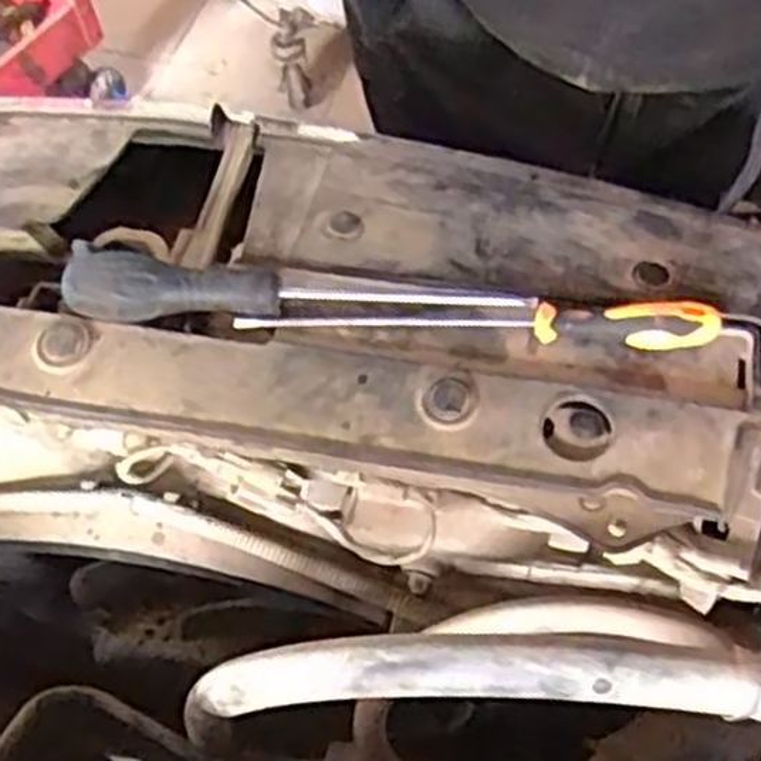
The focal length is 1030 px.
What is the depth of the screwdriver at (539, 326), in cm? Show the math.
Edge pixels: (233, 326), (725, 326)
Real size across the line of sight ≈ 23.4 cm
Size in pixels = 725 - 233 = 492 px
Distance = focal length * real size / size in pixels = 1030 * 23.4 / 492 = 49.0 cm
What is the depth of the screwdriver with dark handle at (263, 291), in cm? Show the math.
Edge pixels: (69, 252), (531, 309)
Real size across the line of sight ≈ 22.6 cm
Size in pixels = sqrt((531 - 69)^2 + (309 - 252)^2) = 466 px
Distance = focal length * real size / size in pixels = 1030 * 22.6 / 466 = 50.0 cm
